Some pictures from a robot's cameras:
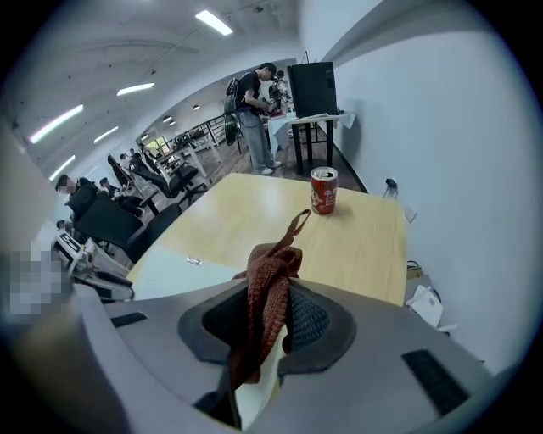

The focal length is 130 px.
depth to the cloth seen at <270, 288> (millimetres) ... 84
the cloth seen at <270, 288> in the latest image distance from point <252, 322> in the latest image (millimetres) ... 29
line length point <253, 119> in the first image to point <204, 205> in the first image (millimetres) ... 1530
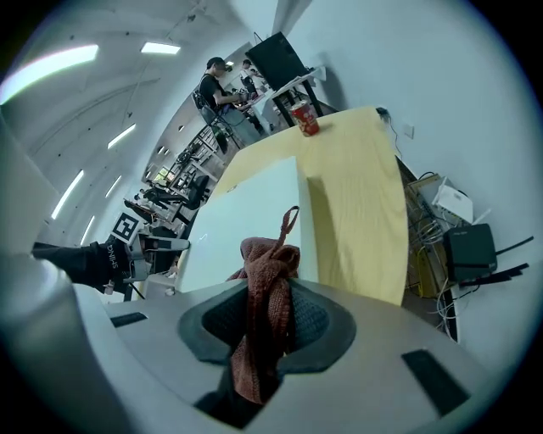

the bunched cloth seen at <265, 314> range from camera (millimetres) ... 79
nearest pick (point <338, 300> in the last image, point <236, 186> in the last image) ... point <338, 300> in the last image
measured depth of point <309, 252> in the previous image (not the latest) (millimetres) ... 216
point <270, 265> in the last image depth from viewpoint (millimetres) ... 93
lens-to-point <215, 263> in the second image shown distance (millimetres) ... 201
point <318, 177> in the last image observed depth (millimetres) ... 232
